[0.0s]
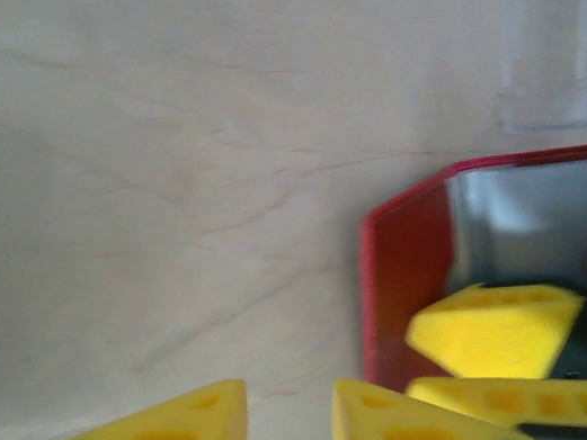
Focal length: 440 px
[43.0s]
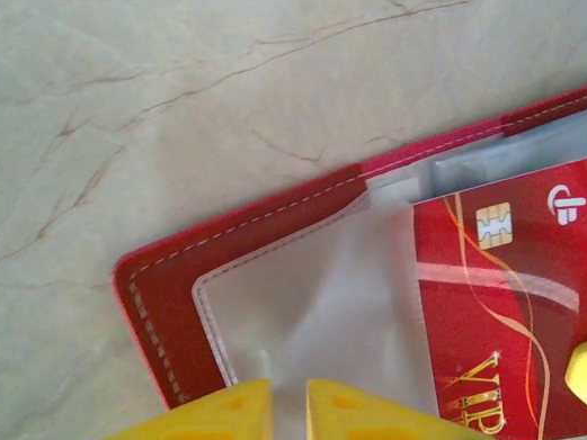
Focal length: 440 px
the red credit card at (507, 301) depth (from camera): 11.4 cm
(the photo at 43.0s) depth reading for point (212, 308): 9.0 cm
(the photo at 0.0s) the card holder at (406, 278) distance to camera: 17.7 cm
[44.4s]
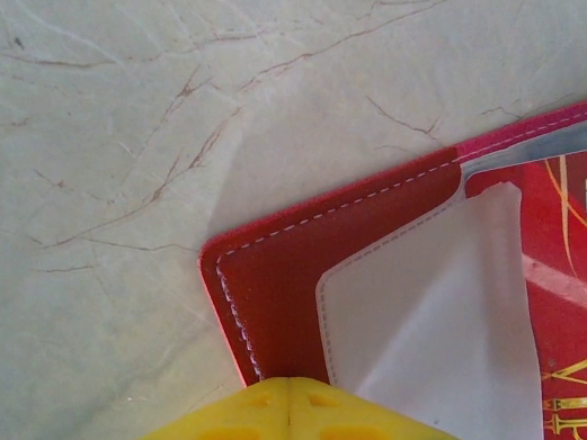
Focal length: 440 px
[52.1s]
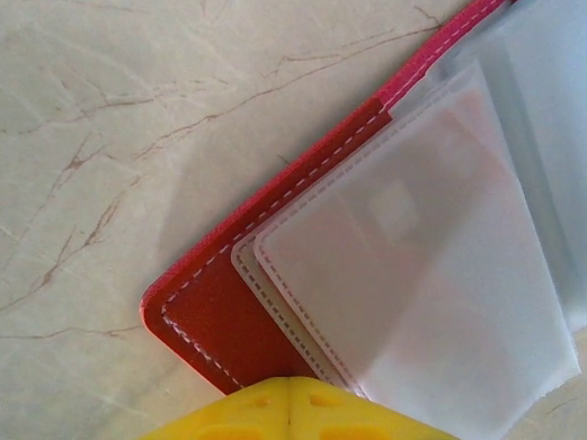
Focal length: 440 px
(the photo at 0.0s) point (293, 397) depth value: 16.3 cm
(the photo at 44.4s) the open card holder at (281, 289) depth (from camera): 8.5 cm
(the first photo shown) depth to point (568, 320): 16.6 cm
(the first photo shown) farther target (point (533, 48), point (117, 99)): point (533, 48)
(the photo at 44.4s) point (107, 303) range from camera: 7.8 cm
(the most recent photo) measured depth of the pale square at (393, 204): 8.5 cm
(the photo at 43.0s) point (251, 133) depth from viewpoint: 9.0 cm
